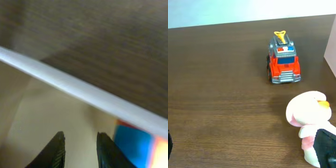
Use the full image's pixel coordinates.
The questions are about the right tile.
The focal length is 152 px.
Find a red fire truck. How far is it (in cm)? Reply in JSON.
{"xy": [283, 65], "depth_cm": 29.2}
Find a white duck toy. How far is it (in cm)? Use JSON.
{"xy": [309, 112], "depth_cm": 21.2}
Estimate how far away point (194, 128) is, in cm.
26.7
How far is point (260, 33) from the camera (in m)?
0.495
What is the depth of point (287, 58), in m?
0.282
